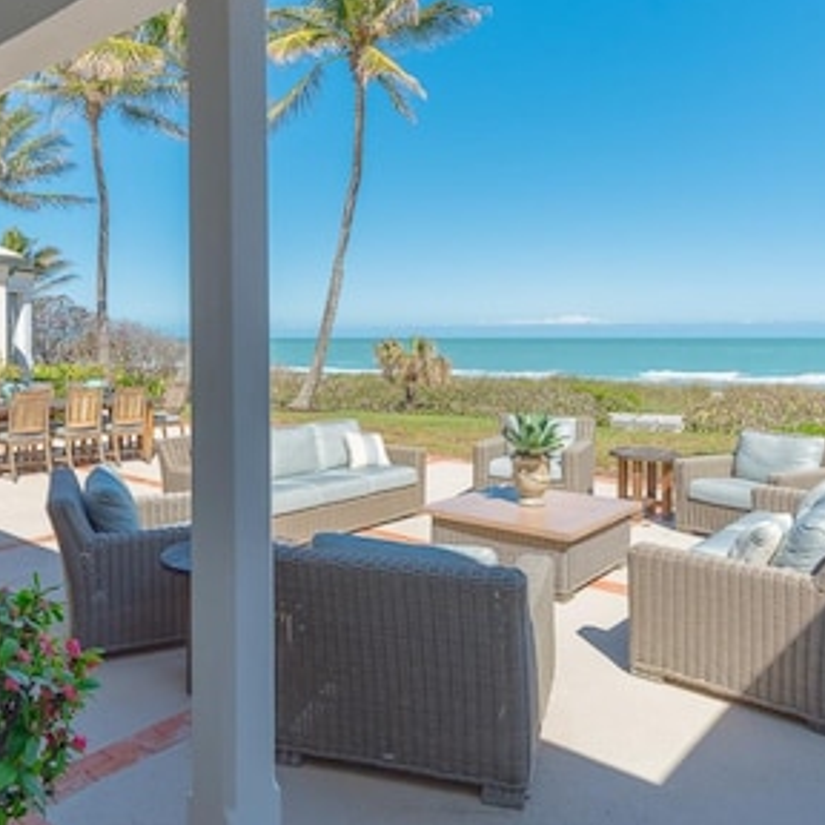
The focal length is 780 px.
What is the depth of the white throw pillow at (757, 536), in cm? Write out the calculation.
Edge pixels: (773, 513), (747, 564)
Physical span ~ 25.8 cm
Apparent span = sqrt((773 - 747)**2 + (564 - 513)**2) = 57 px
Depth = focal length * physical span / apparent span = 780 * 25.8 / 57 = 353.1 cm
